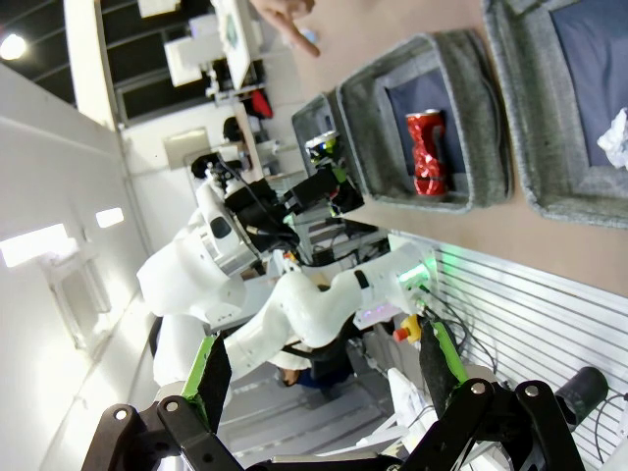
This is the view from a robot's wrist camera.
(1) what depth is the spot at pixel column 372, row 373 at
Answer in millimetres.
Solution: 4688 millimetres
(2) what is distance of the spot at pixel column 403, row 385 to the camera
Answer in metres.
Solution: 1.075 metres
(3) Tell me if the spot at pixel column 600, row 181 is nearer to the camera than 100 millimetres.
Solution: no
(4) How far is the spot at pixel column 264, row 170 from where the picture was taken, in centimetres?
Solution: 225.6 centimetres
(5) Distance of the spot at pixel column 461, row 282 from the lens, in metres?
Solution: 0.809 metres
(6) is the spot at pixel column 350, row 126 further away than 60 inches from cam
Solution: no
